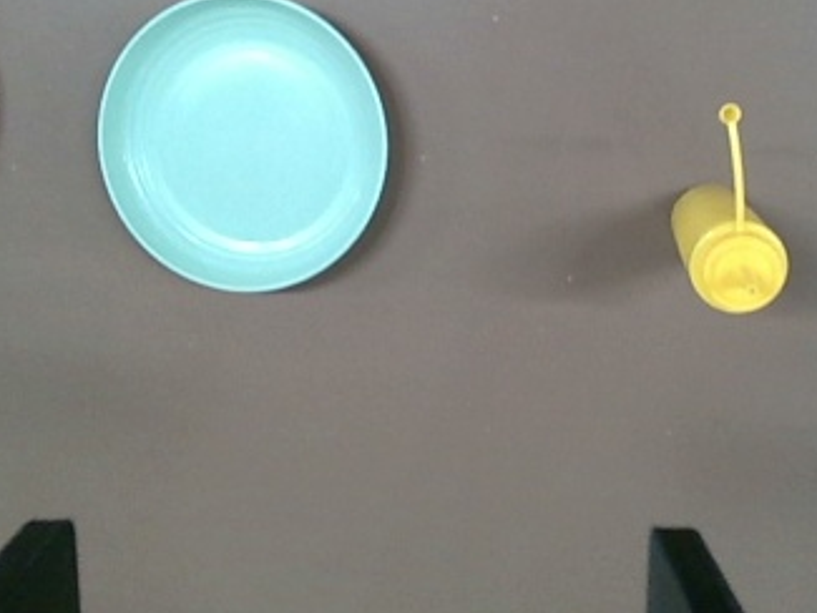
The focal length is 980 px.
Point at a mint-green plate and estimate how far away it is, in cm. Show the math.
Position in the image: (242, 114)
Opposite edges: (99, 140), (385, 140)
Apparent size = 385 - 99 = 286 px
True size ~ 19.7 cm
Distance = focal length * true size / apparent size = 980 * 19.7 / 286 = 67.5 cm
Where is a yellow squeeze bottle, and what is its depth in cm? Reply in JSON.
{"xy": [735, 260], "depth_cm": 47.4}
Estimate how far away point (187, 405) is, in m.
0.701
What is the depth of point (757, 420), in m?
0.636
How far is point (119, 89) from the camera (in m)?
0.652
